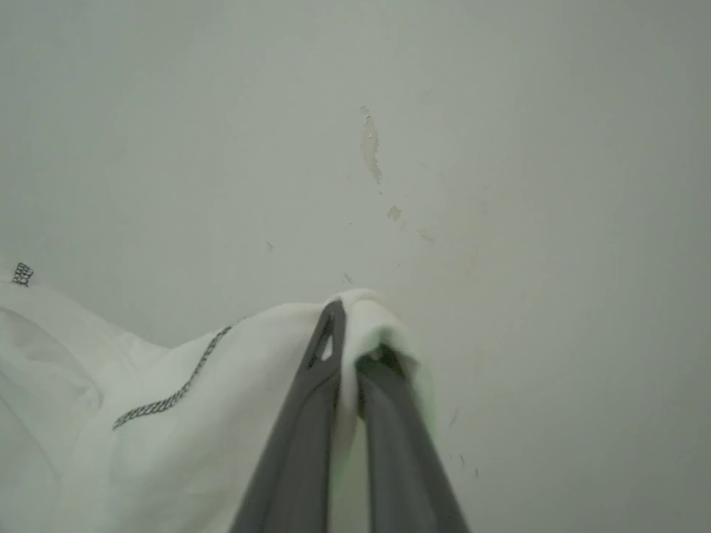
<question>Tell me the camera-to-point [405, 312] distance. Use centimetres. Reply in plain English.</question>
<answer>It's roughly 40.7 centimetres from the lens.</answer>
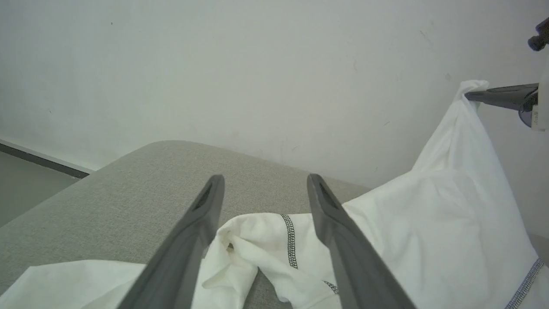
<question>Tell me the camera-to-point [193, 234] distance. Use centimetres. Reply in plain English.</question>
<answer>It's roughly 7.1 centimetres from the lens.</answer>
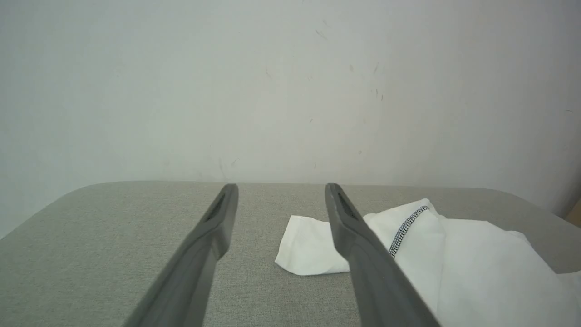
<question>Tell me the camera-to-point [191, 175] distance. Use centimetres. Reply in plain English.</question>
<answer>It's roughly 60.7 centimetres from the lens.</answer>
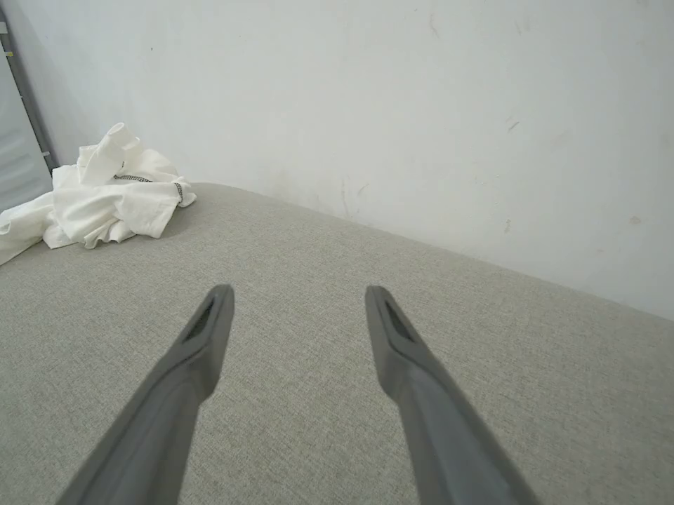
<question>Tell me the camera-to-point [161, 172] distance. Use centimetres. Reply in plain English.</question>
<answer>It's roughly 45.5 centimetres from the lens.</answer>
